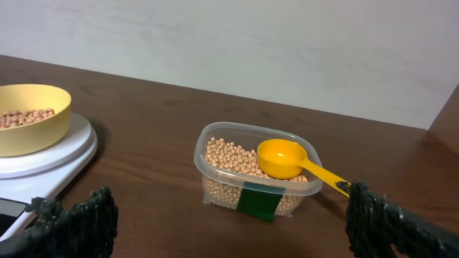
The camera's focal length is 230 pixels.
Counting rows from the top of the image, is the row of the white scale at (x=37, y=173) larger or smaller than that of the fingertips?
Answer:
smaller
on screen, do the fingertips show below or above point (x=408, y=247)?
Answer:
above
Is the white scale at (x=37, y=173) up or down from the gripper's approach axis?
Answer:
down
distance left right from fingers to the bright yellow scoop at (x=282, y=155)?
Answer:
right by 7.6 centimeters
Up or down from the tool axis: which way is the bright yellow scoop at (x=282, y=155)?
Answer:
down
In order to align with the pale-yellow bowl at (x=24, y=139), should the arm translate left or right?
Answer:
left
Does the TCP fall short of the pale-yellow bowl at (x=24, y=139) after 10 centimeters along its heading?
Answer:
yes
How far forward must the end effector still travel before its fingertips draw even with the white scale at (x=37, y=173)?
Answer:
15.2 centimeters
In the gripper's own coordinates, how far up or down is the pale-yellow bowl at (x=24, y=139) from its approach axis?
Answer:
down by 4.4 centimeters
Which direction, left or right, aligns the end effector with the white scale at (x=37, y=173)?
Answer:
left
